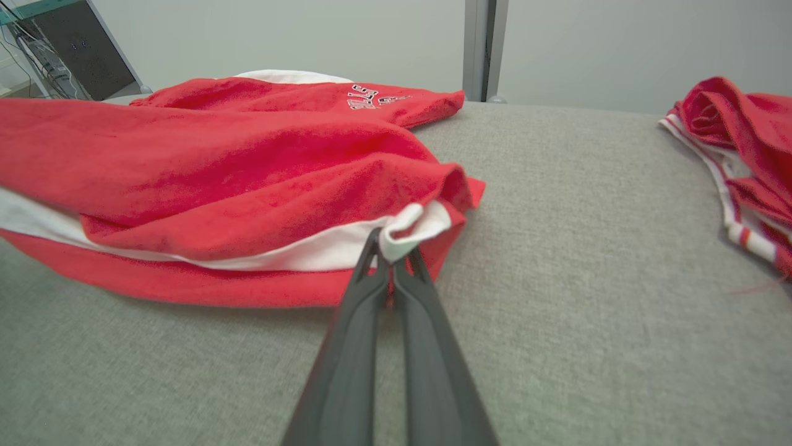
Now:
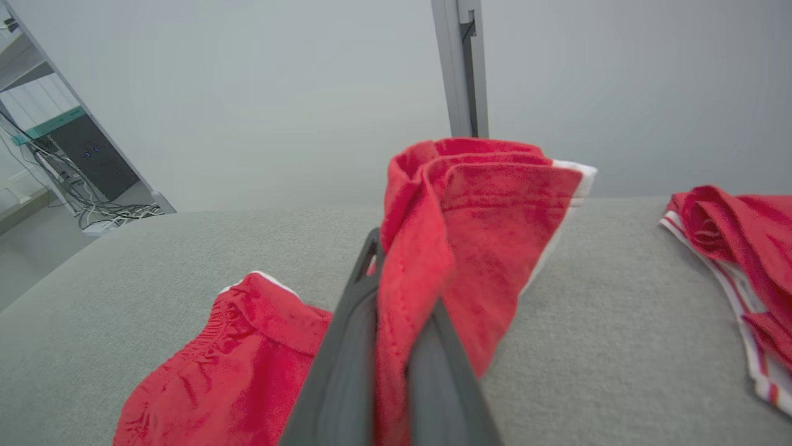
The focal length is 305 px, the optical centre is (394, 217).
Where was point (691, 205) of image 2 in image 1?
[694, 99]
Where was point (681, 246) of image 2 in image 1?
[675, 140]
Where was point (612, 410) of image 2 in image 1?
[587, 236]
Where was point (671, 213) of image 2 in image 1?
[671, 115]
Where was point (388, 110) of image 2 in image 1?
[402, 17]
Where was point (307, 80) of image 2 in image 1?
out of view
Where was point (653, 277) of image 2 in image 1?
[644, 157]
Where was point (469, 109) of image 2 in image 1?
[486, 29]
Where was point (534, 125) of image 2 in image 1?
[549, 55]
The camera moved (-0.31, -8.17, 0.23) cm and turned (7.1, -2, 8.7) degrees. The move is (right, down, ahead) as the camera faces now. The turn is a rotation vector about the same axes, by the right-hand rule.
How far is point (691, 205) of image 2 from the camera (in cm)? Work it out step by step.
Match in image 1: (694, 99)
Lens distortion: too large to triangulate
Estimated depth ≈ 20.9 cm
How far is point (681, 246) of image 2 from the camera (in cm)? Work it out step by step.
Match in image 1: (675, 140)
Lens distortion: too large to triangulate
Estimated depth ≈ 21.6 cm
